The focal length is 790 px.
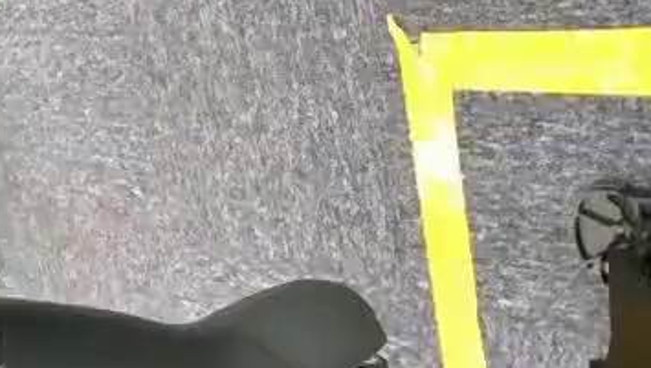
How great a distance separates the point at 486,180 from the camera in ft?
2.73

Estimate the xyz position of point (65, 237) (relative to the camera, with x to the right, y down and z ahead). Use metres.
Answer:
(-0.496, 0.097, 1.579)

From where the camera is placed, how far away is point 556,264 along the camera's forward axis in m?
0.81

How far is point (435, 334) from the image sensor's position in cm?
97.0

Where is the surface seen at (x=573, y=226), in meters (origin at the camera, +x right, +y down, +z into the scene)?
(0.249, 0.042, 0.780)

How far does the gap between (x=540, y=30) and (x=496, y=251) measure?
0.26 m

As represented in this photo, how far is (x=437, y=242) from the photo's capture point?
3.000ft

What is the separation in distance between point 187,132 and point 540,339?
0.60 m

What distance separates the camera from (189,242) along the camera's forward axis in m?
1.28

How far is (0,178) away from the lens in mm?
1711

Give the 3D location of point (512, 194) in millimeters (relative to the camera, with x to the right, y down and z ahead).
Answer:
(196, 11, 816)

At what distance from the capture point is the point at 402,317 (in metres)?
1.00

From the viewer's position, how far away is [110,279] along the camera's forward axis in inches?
59.26

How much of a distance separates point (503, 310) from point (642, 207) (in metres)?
0.23

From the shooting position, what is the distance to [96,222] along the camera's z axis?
4.838 ft
